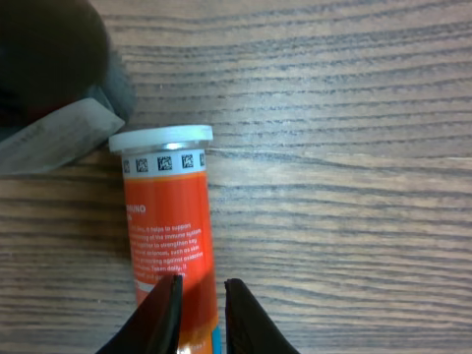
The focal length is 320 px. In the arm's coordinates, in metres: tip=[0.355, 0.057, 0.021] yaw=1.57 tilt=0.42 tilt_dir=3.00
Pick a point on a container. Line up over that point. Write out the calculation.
Container: pixel (162, 151)
Spot straight below the gripper: (199, 291)
Error right in the image ≈ -0.011 m
Error up in the image ≈ 0.041 m
Image right, in the arm's axes = (cos(yaw), sin(yaw)) = (cos(1.57), sin(1.57)) = (0.001, 1.000)
Image up, in the arm's axes = (-sin(yaw), cos(yaw)) = (-1.000, 0.001)
Move = error right · image right + error up · image up = -0.011 · (0.001, 1.000) + 0.041 · (-1.000, 0.001) = (-0.041, -0.011) m
Goal = tip + move = (0.355, 0.057) + (-0.041, -0.011) = (0.314, 0.046) m
Distance to move = √((-0.041)² + (-0.011)²) = 0.042 m
Lined up before the move (within 0.02 m)? 0.042 ≥ 0.02, so no
